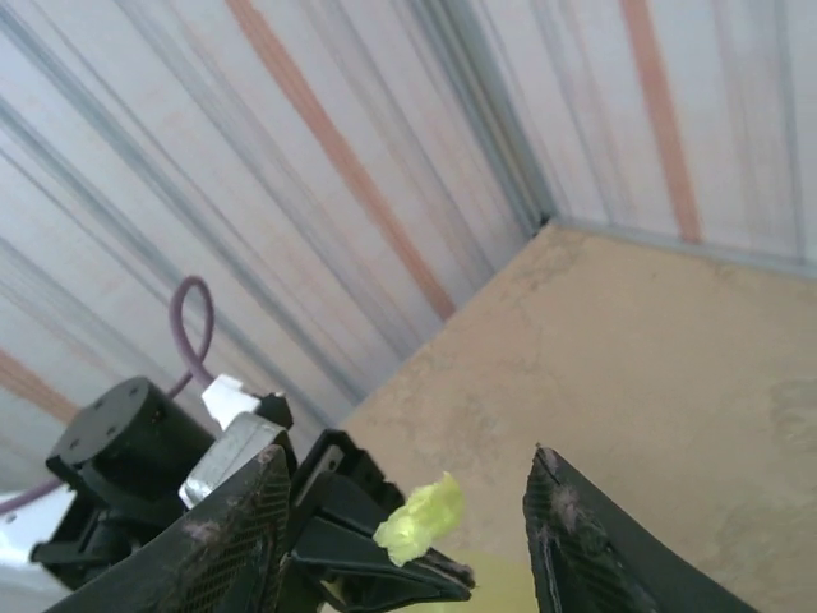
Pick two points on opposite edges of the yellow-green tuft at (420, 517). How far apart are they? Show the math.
Physical size ≈ 2.0 cm
Edge pixels: (406, 501), (439, 538)
Apparent size = √((439 - 406)² + (538 - 501)²) = 50 px
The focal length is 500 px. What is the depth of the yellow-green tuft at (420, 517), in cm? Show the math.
Distance = focal length · physical size / apparent size = 500 · 2.0 / 50 = 20.0 cm
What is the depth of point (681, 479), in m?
0.483
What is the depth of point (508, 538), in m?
0.530
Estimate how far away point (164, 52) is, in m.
0.615
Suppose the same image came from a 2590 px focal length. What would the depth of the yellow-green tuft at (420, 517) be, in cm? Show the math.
Distance = focal length · physical size / apparent size = 2590 · 2.0 / 50 = 103.6 cm
